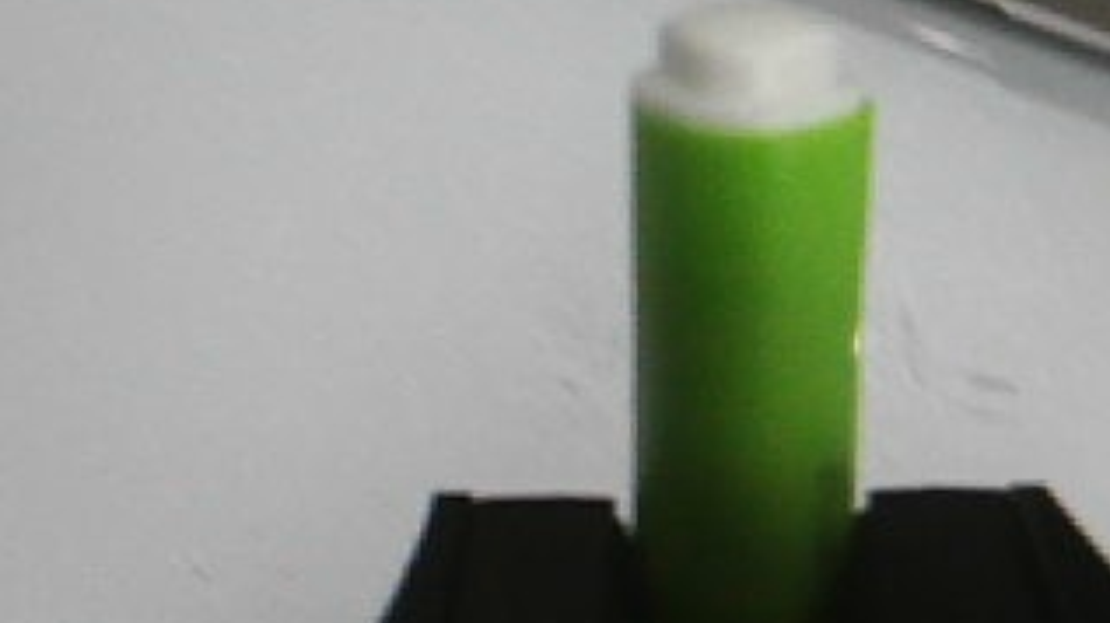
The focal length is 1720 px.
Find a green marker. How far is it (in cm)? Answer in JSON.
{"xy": [751, 138], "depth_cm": 9.6}
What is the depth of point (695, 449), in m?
0.104
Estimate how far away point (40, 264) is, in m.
0.402
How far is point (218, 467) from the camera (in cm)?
37.1
